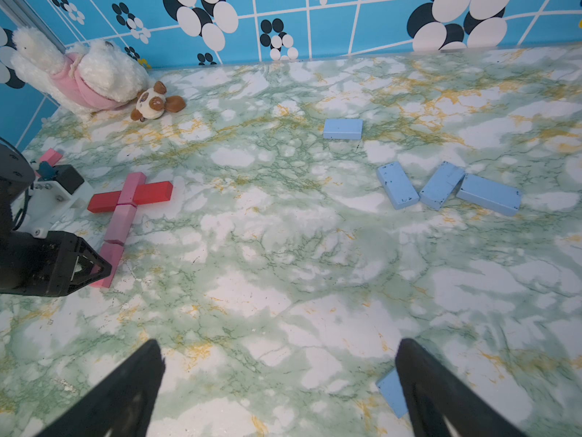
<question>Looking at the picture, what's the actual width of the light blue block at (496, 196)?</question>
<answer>3.3 centimetres</answer>
